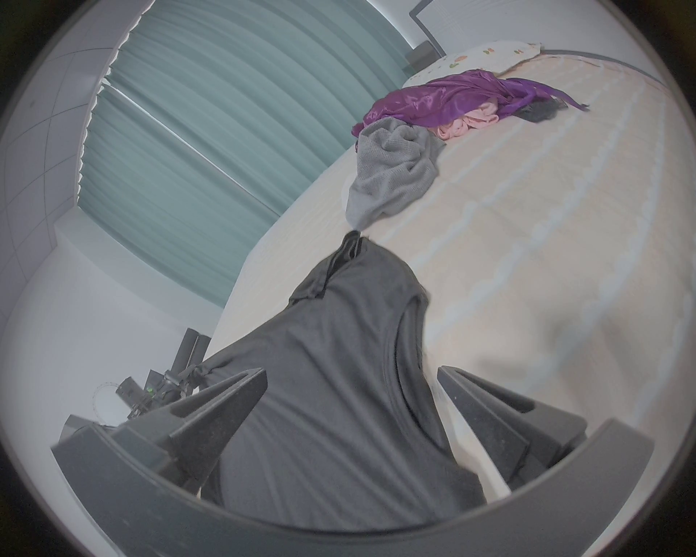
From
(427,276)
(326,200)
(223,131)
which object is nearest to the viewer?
(427,276)

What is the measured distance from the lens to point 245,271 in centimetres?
108.0

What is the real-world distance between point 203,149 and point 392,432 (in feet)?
6.17

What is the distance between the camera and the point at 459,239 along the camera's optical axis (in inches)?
7.11

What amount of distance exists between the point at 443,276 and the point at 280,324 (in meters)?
0.28

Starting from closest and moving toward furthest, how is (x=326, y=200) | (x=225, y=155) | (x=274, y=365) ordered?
(x=274, y=365) → (x=326, y=200) → (x=225, y=155)

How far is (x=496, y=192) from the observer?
0.561ft

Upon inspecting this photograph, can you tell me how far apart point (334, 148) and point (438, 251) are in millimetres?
1434

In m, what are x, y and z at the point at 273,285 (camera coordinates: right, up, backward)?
(-0.211, -0.018, -0.515)

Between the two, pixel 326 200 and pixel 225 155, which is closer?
pixel 326 200

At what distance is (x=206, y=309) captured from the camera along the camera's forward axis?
2.09 meters

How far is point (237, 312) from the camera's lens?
26.53 inches

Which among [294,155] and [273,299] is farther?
[294,155]

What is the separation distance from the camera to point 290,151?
1.22m

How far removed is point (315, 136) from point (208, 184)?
981 mm

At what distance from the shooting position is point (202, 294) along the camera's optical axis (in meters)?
2.10

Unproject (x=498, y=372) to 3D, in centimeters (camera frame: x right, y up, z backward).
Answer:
(10.7, -6.6, -10.1)

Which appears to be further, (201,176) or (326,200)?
(201,176)

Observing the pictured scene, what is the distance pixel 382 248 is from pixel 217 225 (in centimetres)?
188.1

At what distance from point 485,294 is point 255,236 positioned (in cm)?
188.9

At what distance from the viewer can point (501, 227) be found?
0.489ft

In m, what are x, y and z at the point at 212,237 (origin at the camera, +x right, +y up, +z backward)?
(-1.358, 0.414, -1.612)

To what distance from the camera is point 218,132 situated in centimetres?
100.8
